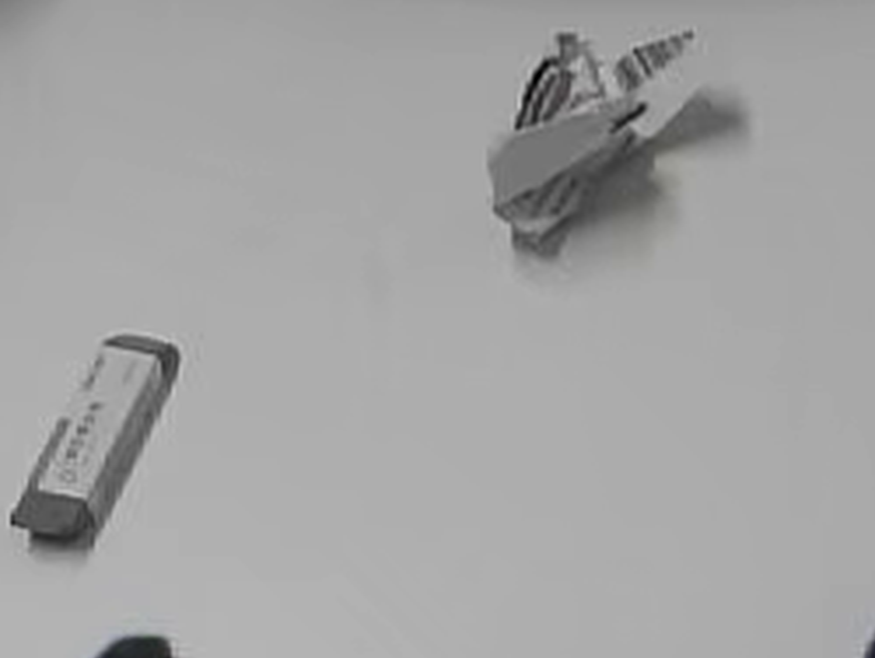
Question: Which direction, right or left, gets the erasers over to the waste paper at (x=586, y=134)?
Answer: right

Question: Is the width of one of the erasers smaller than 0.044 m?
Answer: yes

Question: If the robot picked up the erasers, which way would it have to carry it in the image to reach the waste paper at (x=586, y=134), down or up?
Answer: up

